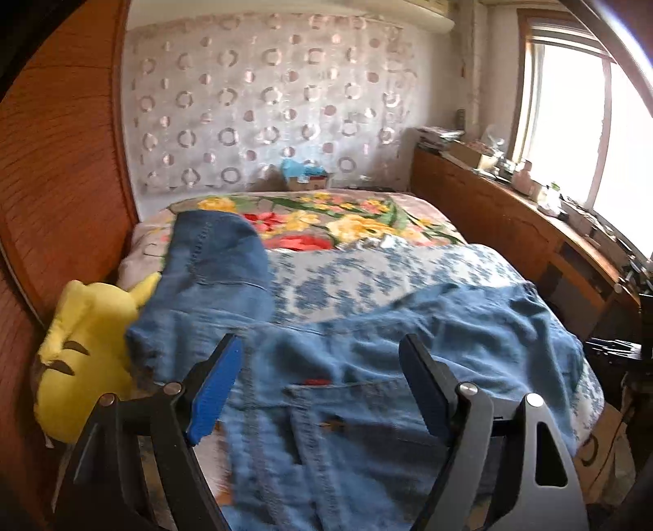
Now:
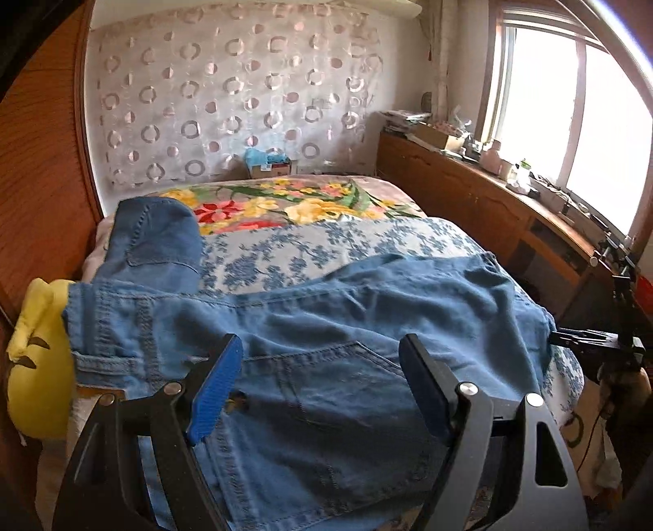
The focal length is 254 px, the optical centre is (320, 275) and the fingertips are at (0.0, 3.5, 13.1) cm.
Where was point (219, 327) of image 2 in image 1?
[317, 356]
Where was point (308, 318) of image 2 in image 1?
[390, 346]
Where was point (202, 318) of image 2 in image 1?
[300, 348]
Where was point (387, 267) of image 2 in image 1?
[447, 297]
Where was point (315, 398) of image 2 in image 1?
[403, 419]
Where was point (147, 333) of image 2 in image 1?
[246, 363]
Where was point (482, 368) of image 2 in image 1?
[527, 390]
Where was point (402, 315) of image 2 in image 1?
[462, 342]
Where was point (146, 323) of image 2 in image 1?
[244, 353]
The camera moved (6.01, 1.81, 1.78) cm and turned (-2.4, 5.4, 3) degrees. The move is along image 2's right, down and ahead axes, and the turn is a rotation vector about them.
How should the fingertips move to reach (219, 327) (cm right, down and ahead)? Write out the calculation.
In image 1: (317, 356)
Lens distortion: too large to triangulate
Depth ≈ 18.7 cm
Right of the camera ≈ -8.0 cm
Down from the camera ≈ 4.1 cm
Offset = (right, down, depth) - fingertips = (-8.0, 4.1, 18.7) - (0.0, 3.5, 13.1) = (-8.0, 0.6, 5.6) cm
Would the fingertips close on that exact spot? no
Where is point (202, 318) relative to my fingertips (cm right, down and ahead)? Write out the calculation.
In image 1: (300, 348)
Lens distortion: too large to triangulate
Depth ≈ 18.3 cm
Right of the camera ≈ -9.4 cm
Down from the camera ≈ 3.4 cm
Offset = (right, down, depth) - fingertips = (-9.4, 3.4, 18.3) - (0.0, 3.5, 13.1) = (-9.4, -0.1, 5.2) cm
Would the fingertips close on that exact spot? no
